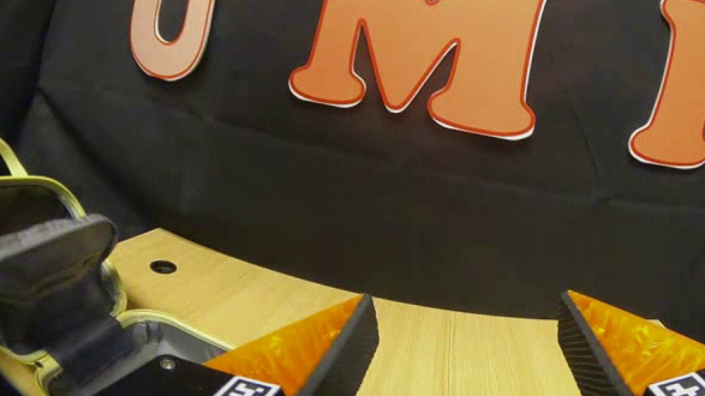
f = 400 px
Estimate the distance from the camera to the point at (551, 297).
22.7 inches
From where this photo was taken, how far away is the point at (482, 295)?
24.1 inches
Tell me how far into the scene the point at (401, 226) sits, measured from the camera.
23.1 inches
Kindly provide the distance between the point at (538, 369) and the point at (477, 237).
10.3 inches
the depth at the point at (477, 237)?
22.0 inches
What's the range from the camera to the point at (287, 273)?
27.9 inches
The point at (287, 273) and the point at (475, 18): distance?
22.7 inches
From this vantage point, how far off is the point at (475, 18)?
17.0 inches
